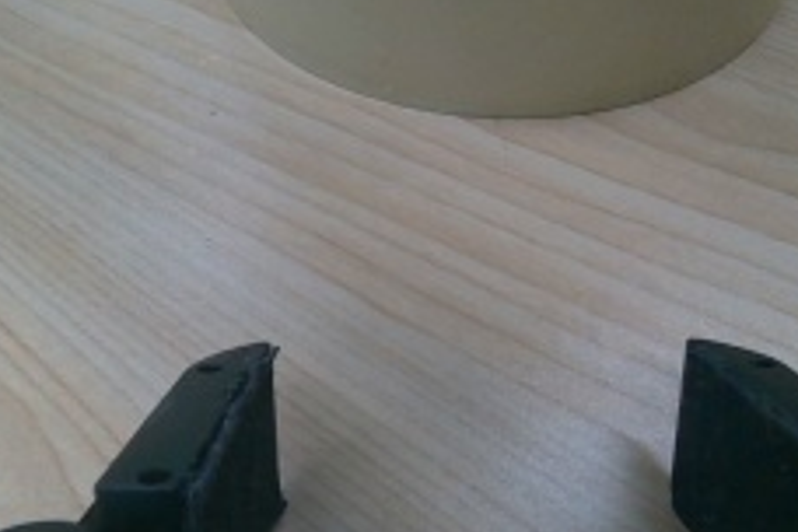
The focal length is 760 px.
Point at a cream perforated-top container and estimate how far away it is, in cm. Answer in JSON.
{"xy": [516, 12], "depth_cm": 12.6}
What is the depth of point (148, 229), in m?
0.131
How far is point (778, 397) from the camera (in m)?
0.075
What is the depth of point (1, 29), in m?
0.159
